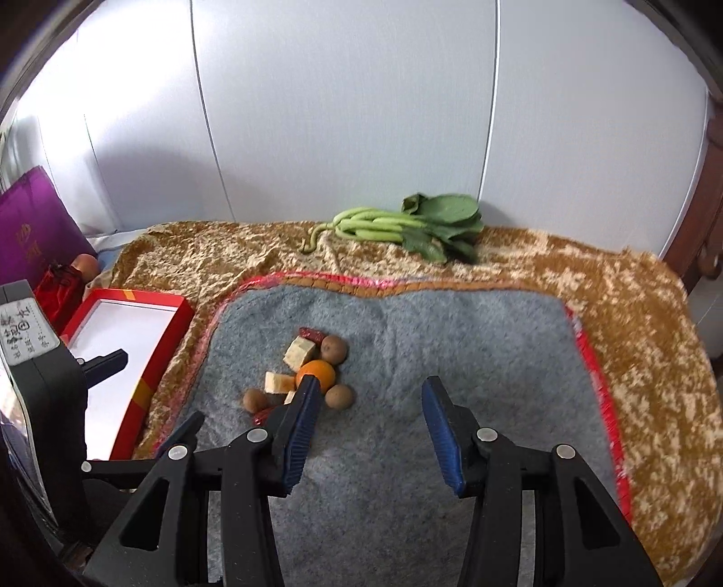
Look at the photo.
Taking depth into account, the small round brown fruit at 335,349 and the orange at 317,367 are 2 centimetres apart.
